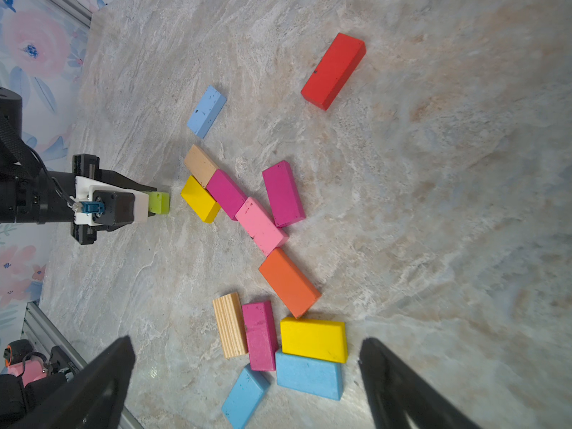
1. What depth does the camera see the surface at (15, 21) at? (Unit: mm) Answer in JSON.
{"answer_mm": 462}
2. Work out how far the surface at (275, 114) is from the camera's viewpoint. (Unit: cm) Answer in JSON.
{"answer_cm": 28.8}
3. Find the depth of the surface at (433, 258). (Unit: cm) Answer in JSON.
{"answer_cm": 21.4}
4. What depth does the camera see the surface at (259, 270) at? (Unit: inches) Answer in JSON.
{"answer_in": 10.7}
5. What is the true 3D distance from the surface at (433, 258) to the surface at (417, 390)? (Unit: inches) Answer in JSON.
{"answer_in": 6.5}
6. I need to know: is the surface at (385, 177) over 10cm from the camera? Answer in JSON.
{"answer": true}
